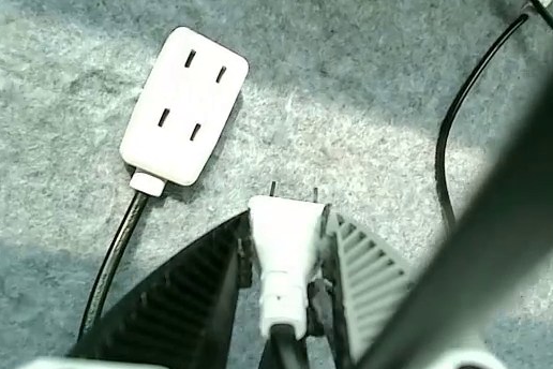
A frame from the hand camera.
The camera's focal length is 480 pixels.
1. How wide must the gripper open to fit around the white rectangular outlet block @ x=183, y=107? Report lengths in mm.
My estimate is 34 mm.
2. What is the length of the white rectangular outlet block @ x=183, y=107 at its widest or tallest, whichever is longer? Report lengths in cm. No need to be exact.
6 cm end to end.
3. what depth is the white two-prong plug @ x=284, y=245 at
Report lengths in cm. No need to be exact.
It's roughly 13 cm from the lens.
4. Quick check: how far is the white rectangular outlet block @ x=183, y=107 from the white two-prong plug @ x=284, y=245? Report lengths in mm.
I get 85 mm.
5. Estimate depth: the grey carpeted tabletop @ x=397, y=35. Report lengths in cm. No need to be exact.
Estimated at 23 cm.
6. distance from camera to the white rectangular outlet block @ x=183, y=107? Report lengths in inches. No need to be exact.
I'd estimate 7 in.
